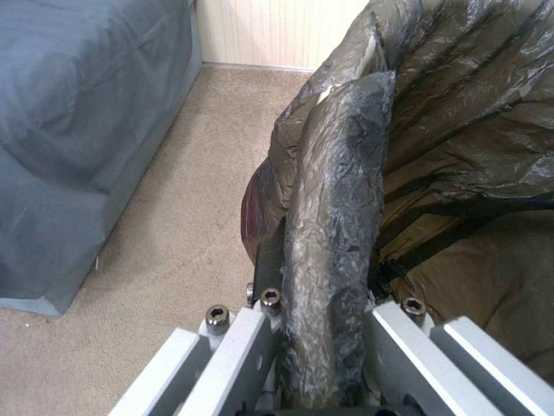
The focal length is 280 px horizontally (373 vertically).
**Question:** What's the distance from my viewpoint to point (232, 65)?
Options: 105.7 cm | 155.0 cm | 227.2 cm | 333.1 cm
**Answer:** 105.7 cm

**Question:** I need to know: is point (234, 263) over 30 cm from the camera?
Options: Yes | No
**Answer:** Yes

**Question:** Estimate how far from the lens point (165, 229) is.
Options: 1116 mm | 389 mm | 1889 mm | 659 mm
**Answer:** 659 mm

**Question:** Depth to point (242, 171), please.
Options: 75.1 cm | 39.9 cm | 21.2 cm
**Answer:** 75.1 cm

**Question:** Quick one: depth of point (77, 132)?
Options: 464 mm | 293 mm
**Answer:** 464 mm

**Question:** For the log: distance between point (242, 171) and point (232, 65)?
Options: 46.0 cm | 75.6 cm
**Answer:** 46.0 cm

